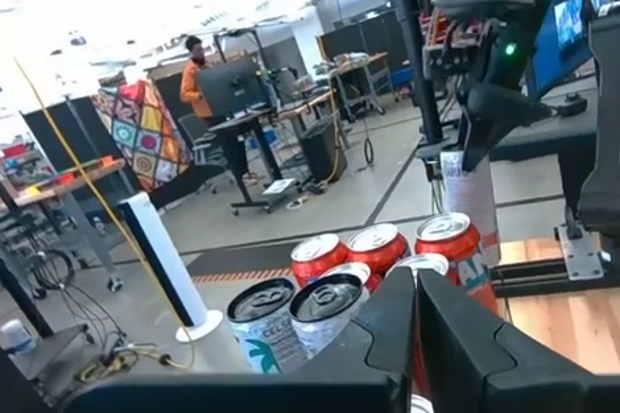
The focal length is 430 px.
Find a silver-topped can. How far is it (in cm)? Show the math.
Location: (323, 305)
Endpoints: (295, 333), (360, 281)
Span in the image = sqrt((360 - 295)^2 + (333 - 281)^2) = 83 px
Actual span ≈ 5.7 cm
Depth = focal length * actual span / span in the image = 430 * 5.7 / 83 = 29.5 cm
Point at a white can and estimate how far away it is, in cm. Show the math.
Location: (19, 341)
Endpoints: (8, 321), (24, 353)
Span in the image = sqrt((24 - 8)^2 + (353 - 321)^2) = 36 px
Actual span ≈ 23.0 cm
Depth = focal length * actual span / span in the image = 430 * 23.0 / 36 = 274.7 cm
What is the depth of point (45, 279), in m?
3.11
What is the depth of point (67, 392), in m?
2.39
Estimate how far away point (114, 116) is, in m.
5.02
